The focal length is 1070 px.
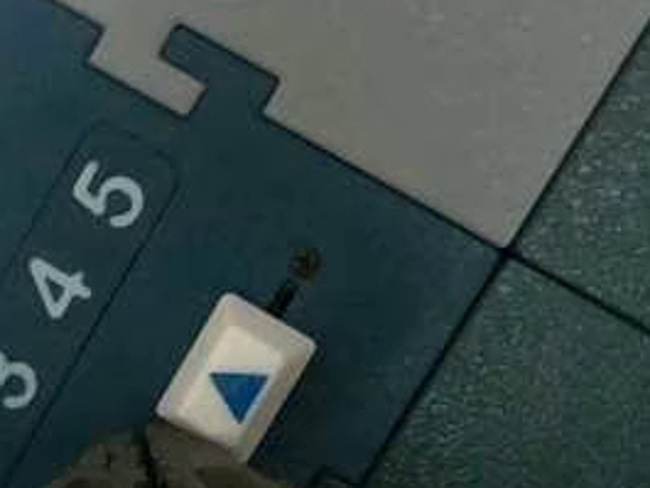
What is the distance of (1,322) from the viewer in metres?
0.148

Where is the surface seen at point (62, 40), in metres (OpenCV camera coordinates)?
(-0.037, -0.029, 0.150)

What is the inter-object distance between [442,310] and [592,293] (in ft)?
0.063

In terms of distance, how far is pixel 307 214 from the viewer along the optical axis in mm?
151

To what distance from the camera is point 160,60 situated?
0.150 metres

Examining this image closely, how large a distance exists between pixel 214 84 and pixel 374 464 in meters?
0.057

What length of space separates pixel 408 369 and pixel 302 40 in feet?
0.155

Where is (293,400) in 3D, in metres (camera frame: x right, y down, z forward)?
(-0.005, 0.022, 0.150)

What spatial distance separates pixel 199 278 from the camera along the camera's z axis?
0.150 meters

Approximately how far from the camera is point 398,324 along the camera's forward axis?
151mm

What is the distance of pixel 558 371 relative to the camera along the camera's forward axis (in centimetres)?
15.2

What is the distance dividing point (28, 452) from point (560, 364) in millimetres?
74

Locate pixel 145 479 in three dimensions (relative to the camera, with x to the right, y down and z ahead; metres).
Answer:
(-0.021, 0.027, 0.121)

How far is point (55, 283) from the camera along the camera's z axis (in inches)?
5.86

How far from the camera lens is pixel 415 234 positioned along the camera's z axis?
5.95 inches

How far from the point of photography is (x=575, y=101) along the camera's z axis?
0.152 m

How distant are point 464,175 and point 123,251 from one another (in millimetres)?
47
